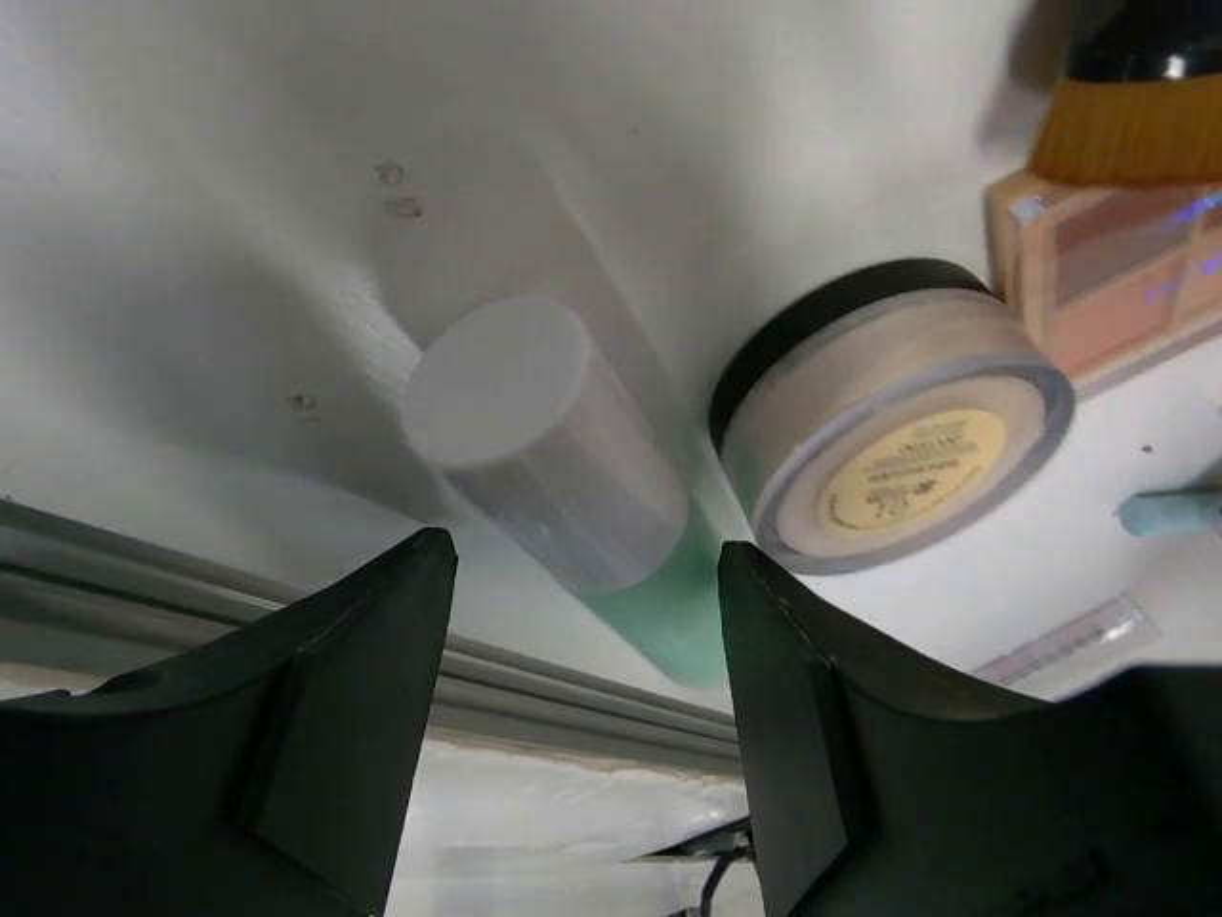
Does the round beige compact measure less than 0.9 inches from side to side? Nope.
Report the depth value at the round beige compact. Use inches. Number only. 4.7
